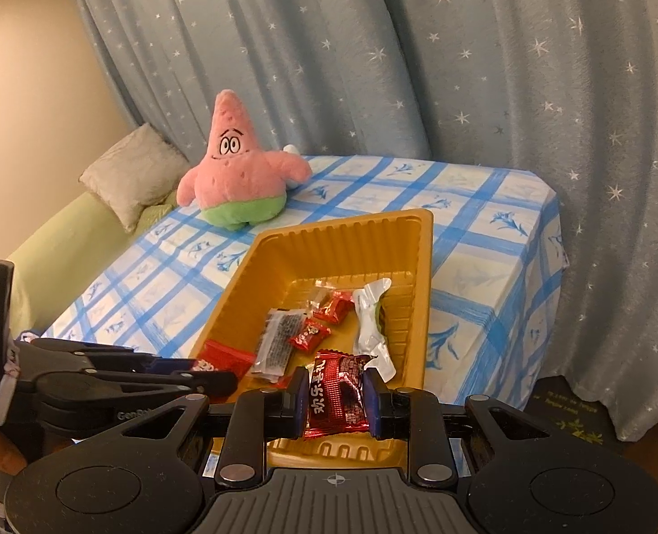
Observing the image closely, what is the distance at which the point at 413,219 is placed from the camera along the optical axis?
34.9 cm

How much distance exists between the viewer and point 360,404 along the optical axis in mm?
129

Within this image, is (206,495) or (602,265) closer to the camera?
(206,495)

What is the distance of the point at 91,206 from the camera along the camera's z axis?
1.263 metres

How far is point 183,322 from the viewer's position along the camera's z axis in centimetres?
45.2

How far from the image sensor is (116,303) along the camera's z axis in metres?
0.573

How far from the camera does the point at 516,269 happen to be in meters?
0.337

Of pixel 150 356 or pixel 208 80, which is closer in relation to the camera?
pixel 150 356

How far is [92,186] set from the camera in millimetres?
1240

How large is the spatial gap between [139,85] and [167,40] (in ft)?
1.479

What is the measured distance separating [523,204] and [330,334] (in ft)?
1.091

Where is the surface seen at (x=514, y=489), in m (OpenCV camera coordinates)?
(0.034, 0.039, 0.044)

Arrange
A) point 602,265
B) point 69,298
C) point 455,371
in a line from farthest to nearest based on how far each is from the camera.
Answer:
1. point 69,298
2. point 602,265
3. point 455,371

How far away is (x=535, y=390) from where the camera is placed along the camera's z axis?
0.887 m

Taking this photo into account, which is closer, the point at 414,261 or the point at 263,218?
the point at 414,261

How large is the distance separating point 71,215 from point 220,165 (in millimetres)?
1237

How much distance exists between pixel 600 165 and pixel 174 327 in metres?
0.741

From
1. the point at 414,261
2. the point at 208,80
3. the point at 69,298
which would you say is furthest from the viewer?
the point at 69,298

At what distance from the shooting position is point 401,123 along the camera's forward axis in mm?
601

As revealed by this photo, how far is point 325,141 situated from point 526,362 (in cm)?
72.9

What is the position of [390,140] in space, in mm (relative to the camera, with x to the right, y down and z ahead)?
(122, -260, 645)

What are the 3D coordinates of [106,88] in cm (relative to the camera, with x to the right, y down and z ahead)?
(-118.5, -98.6, 133.1)

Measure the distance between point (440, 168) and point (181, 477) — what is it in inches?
24.27
